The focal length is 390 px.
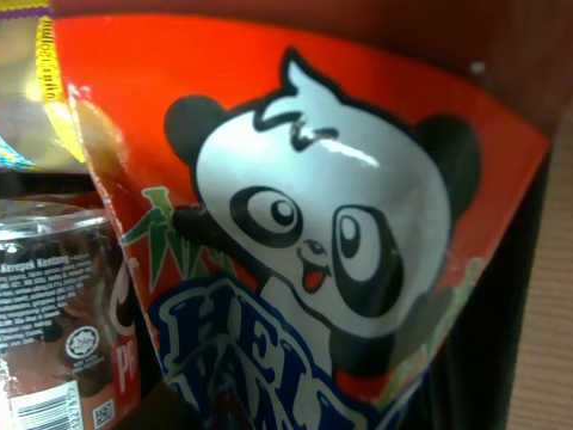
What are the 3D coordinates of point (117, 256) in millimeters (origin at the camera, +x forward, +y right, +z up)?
(120, -53, -13)

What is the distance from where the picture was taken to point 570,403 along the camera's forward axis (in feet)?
0.509

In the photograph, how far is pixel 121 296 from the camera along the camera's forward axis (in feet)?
0.400

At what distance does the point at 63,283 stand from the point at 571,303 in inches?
6.92

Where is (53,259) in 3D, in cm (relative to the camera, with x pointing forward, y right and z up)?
(11.2, -6.9, -1.3)

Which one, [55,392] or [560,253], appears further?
[560,253]

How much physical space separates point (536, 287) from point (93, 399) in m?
0.160

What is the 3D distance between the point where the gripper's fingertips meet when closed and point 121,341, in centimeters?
5.8

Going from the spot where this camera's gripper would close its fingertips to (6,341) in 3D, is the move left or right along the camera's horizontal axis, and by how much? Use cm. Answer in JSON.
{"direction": "left", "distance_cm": 7.9}

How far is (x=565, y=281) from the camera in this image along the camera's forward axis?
0.144 meters

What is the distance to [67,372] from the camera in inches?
4.59

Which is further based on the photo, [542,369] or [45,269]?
[542,369]

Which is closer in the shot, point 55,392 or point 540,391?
point 55,392

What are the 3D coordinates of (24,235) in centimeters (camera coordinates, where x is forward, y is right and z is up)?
(10.8, -7.6, -0.6)

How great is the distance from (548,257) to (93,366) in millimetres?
161

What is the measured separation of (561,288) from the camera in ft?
0.477

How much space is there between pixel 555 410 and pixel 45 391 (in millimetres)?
186

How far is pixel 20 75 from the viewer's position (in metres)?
0.096

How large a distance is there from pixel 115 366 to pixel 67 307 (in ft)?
0.082

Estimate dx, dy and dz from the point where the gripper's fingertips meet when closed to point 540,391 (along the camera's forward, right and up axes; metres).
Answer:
(0.061, 0.104, -0.035)

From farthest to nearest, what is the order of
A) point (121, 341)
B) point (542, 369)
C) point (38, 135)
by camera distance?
point (542, 369)
point (121, 341)
point (38, 135)

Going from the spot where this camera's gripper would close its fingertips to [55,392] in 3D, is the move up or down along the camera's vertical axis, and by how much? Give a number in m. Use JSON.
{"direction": "down", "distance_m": 0.020}

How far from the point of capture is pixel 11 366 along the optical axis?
112 millimetres

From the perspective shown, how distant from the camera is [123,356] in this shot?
0.410 ft

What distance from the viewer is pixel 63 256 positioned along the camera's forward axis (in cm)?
11.3

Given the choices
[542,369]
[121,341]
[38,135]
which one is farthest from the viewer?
[542,369]
